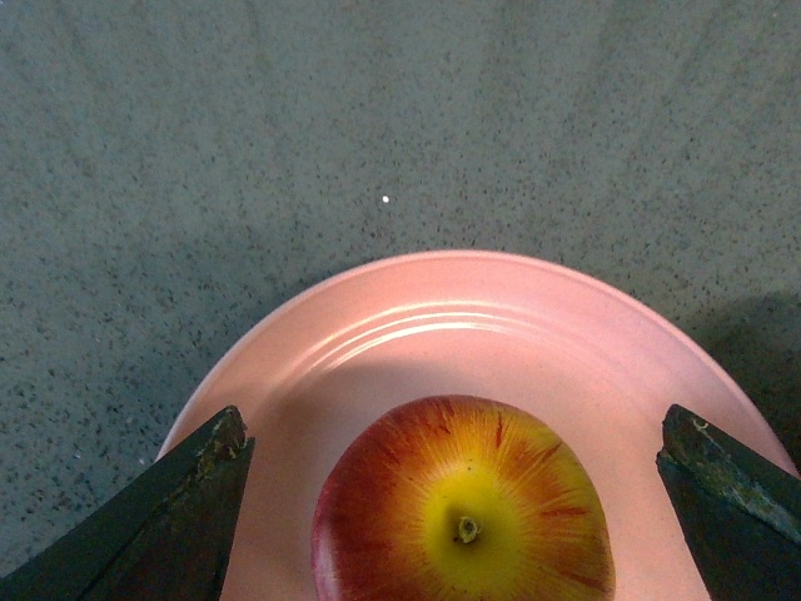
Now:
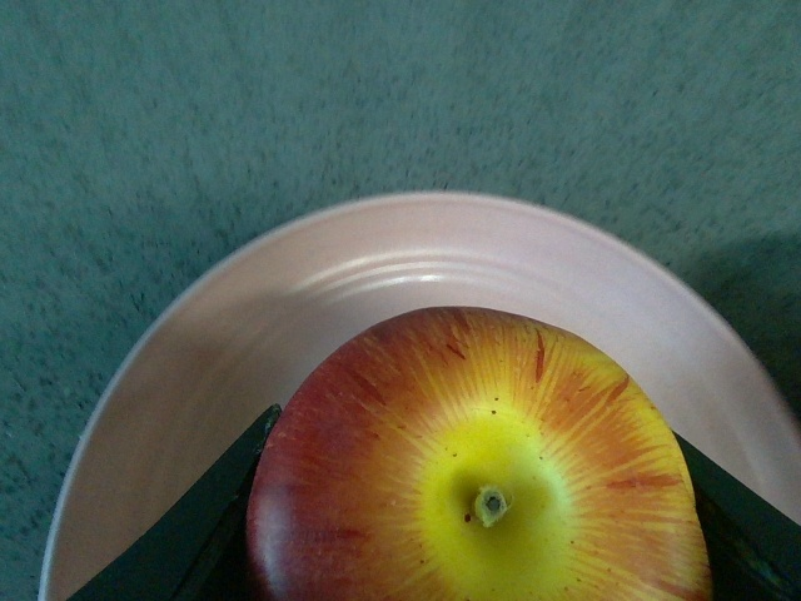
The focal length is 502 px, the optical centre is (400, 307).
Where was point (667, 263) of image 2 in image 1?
[676, 318]
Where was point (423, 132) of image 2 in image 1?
[453, 191]
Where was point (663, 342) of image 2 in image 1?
[673, 391]
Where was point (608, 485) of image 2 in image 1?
moved
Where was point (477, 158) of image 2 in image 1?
[502, 217]
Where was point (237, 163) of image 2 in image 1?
[285, 215]
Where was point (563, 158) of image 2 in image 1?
[580, 218]
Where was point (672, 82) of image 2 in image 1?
[680, 151]
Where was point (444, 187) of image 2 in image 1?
[472, 242]
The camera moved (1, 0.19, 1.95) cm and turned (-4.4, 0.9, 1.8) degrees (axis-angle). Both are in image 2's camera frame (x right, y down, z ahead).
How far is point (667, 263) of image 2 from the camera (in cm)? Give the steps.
Match in image 1: (676, 318)
Lens distortion: small
Corrected for the turn = (676, 318) rotated by (4.4, -0.9, -1.8) degrees = (666, 271)
Disparity in y = 271 - 263 = 8 px, too small to triangulate
Depth ~ 20.4 cm
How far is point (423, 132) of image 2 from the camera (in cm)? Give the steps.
Match in image 1: (453, 191)
Lens distortion: small
Corrected for the turn = (453, 191) rotated by (4.4, -0.9, -1.8) degrees = (442, 148)
Disparity in x = 442 - 423 = 19 px
Pixels from centre = 442 - 400 = 42 px
Depth = (focal length * move right - pixels from centre * move ahead) / disparity = (502 * 1 - 42 * 1.95) / 19 = (502 - 81.9) / 19 = 420.1 / 19 = 22.1 cm
